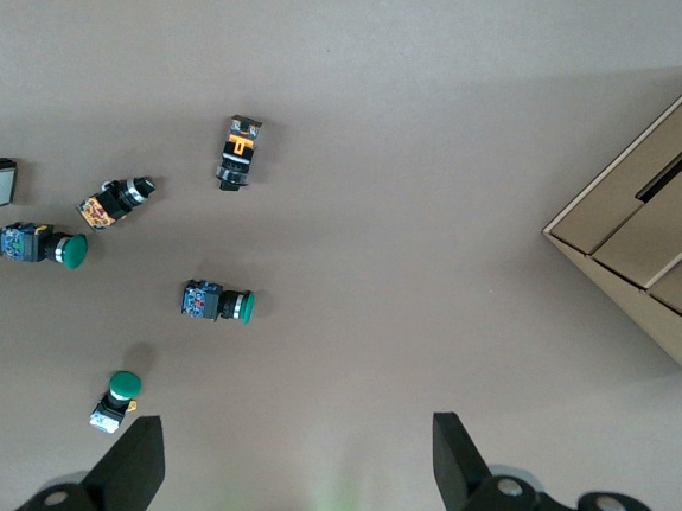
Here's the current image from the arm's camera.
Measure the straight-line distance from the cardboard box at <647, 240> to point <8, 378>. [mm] I'd say 728 millimeters.
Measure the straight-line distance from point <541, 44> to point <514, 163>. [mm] I'd say 121 millimeters.
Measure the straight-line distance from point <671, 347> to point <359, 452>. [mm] I'd say 405 millimeters.
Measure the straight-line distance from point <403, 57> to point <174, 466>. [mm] I'd say 600 millimeters.
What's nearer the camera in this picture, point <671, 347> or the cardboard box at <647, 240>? The cardboard box at <647, 240> is in front.
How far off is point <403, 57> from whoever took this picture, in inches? I'd estimate 18.3 inches.
